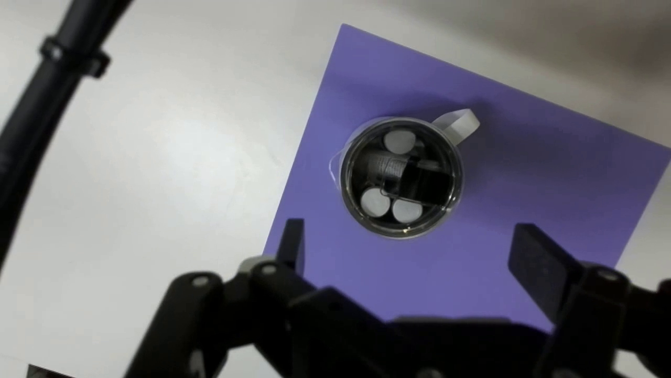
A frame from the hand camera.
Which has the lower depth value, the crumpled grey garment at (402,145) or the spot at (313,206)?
Not in this picture.

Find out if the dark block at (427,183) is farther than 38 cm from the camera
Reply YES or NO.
NO.

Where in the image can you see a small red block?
Small red block not visible.

